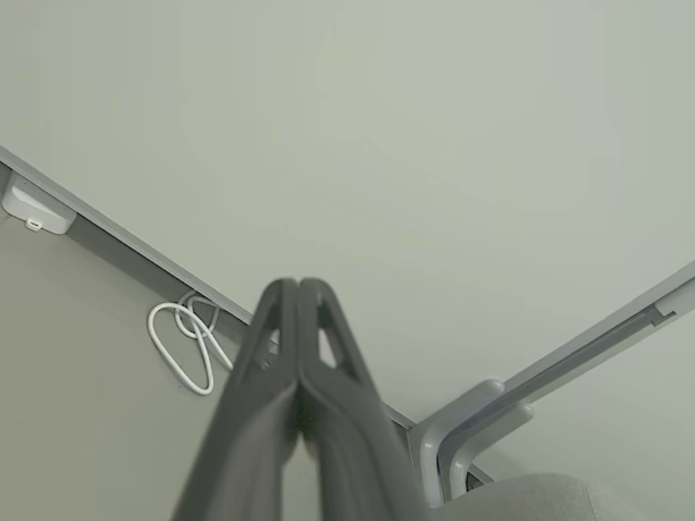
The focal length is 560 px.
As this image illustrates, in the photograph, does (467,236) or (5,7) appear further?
(467,236)

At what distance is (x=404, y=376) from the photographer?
0.902 m

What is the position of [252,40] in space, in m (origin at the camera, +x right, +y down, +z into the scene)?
(-0.105, -0.246, 0.611)

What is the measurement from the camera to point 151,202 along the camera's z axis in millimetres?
724

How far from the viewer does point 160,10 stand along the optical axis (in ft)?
1.943

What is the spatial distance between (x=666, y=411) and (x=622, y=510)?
15.16 inches

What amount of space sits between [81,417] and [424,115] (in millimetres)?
529

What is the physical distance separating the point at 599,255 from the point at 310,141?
0.423 meters

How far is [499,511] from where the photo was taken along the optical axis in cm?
65.5

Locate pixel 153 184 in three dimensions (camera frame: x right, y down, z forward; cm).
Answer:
(-25.2, -10.0, 71.0)

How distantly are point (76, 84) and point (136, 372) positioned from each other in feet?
1.202

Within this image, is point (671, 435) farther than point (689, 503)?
No

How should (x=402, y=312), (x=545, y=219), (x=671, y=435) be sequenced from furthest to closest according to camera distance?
1. (x=671, y=435)
2. (x=402, y=312)
3. (x=545, y=219)

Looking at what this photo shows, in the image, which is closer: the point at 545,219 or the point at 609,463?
the point at 545,219

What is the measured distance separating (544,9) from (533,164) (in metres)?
0.180

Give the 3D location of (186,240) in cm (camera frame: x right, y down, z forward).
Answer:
(-22.2, -2.8, 75.6)

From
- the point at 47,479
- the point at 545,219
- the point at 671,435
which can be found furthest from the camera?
the point at 671,435

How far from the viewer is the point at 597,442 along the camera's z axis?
98.9 cm

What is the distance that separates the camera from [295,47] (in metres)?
0.616

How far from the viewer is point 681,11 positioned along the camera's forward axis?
59.8cm

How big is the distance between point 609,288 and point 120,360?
677mm

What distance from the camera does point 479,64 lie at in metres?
0.629

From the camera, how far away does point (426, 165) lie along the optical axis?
2.284ft
